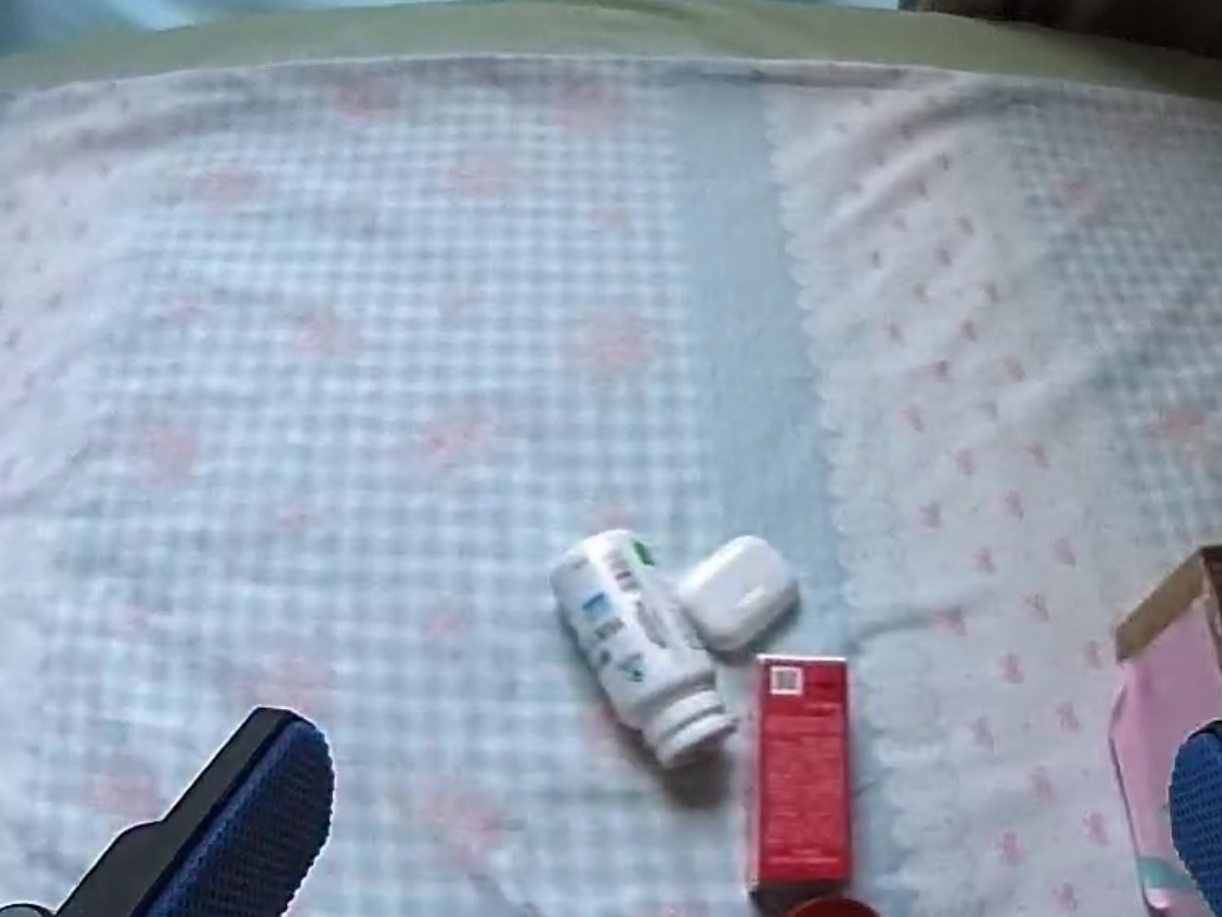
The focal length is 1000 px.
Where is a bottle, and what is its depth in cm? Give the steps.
Location: (659, 679)
Edge pixels: (581, 540), (700, 751)
Size in pixels = √((700 − 581)² + (751 − 540)²) = 242 px
Actual size ≈ 11.0 cm
Distance from the camera = focal length × actual size ÷ size in pixels = 1000 × 11.0 ÷ 242 = 45.5 cm
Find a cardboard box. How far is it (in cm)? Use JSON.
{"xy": [1191, 643], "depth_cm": 42.6}
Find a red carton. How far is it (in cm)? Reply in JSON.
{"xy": [804, 796], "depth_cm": 41.3}
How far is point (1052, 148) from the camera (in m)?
0.719
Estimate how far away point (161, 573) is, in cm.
45.0
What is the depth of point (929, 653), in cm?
49.8
